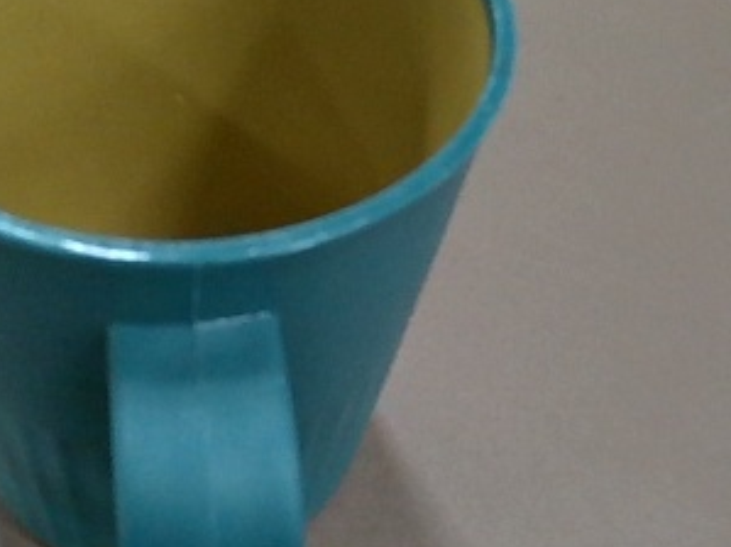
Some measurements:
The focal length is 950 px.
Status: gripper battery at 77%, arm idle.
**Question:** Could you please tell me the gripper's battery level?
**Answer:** The gripper's battery is at 77%.

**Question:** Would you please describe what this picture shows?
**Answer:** A close-up from above of a teal mug with a yellowish interior and a handle facing the camera, standing on a plain greyish-brown surface.

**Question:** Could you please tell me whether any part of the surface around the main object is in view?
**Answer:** Yes, a plain surface is visible to the right.

**Question:** If you measured from the camera, would the cup @ (152, 172) or pixel (106, 365) be closer?
**Answer:** pixel (106, 365)

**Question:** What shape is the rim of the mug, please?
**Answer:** Round, with a curved edge

